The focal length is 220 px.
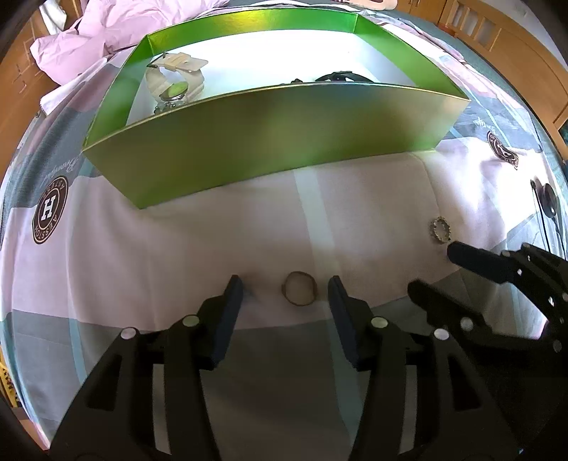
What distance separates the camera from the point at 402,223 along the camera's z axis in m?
0.143

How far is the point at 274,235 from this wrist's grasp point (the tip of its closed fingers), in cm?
3.0

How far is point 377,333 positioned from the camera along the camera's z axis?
2.68 inches

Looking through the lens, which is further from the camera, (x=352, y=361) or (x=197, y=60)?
(x=197, y=60)

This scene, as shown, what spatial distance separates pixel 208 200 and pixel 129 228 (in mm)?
66

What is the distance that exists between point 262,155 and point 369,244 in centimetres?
8.9

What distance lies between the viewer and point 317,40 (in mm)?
213

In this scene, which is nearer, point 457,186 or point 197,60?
point 197,60

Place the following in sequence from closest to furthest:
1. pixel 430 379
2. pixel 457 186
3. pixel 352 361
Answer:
pixel 430 379 → pixel 352 361 → pixel 457 186

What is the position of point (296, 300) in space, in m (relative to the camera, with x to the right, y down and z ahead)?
(0.007, 0.044, 0.122)

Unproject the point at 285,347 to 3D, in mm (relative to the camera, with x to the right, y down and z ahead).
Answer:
(1, 70, 111)

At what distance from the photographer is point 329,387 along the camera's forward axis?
0.102 m

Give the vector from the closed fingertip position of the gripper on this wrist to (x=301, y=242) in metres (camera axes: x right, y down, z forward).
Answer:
(0.012, -0.025, 0.004)

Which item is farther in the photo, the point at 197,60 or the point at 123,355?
the point at 197,60

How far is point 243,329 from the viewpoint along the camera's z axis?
11.4cm

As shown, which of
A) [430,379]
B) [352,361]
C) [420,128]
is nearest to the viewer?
[430,379]

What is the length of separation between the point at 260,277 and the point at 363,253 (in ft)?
0.220

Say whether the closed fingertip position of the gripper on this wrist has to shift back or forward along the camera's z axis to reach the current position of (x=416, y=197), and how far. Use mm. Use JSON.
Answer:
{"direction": "forward", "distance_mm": 21}

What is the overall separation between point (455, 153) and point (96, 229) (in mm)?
350

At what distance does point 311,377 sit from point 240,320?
5.5cm

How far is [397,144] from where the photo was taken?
0.505 feet

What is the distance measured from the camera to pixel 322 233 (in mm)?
138

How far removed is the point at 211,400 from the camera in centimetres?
9.5

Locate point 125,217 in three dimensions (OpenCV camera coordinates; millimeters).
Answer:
(-120, -6, 135)

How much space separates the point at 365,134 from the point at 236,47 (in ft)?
0.683

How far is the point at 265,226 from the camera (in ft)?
0.451

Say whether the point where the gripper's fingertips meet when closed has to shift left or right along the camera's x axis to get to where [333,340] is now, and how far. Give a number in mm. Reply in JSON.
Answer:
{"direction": "right", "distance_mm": 30}
